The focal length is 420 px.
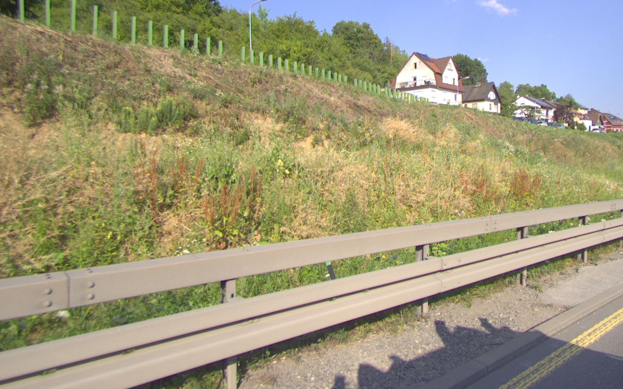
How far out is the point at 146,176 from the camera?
587cm

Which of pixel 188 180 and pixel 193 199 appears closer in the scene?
pixel 193 199

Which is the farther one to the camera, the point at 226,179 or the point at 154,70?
the point at 154,70

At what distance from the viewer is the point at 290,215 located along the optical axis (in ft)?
21.3

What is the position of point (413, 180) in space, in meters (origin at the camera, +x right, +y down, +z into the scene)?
(2.13, -0.28, 8.68)

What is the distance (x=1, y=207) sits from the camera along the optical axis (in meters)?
4.95

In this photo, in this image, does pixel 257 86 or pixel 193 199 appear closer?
pixel 193 199

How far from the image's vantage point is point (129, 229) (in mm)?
5352

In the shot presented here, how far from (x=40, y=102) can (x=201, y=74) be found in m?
5.09

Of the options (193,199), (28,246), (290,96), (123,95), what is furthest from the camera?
(290,96)

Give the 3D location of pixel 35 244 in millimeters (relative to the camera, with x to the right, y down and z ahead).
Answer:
(-2938, 510, 4788)

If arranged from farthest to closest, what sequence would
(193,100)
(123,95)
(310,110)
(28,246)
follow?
(310,110) → (193,100) → (123,95) → (28,246)

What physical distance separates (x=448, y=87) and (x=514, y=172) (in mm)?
65450

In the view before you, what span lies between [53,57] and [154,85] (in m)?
2.28

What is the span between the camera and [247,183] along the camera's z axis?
5.80 m

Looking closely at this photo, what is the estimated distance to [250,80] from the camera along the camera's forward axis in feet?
46.5

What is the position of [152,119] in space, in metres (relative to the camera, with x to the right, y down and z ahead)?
(-3.47, -1.60, 9.47)

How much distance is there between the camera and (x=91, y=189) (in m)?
5.24

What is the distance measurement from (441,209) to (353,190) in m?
2.84

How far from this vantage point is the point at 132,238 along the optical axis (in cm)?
524

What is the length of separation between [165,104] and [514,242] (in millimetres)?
8289

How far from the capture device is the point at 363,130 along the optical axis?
47.5 ft

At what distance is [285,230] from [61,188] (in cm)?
295
